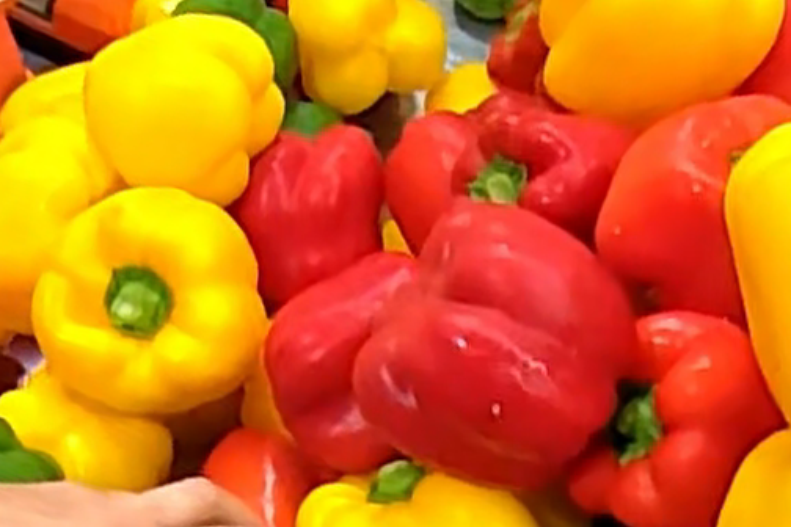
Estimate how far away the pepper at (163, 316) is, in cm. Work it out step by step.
Edge pixels: (31, 307), (265, 307)
Real size ≈ 10.6 cm
Size in pixels = 265 − 31 = 234 px
Focal length ≈ 1170 px
Distance = focal length × real size / size in pixels = 1170 × 10.6 / 234 = 53.0 cm
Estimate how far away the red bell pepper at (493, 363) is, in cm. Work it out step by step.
Edge pixels: (571, 234), (429, 465)
Real size ≈ 9.8 cm
Size in pixels = √((571 − 429)² + (465 − 234)²) = 271 px
Distance = focal length × real size / size in pixels = 1170 × 9.8 / 271 = 42.3 cm
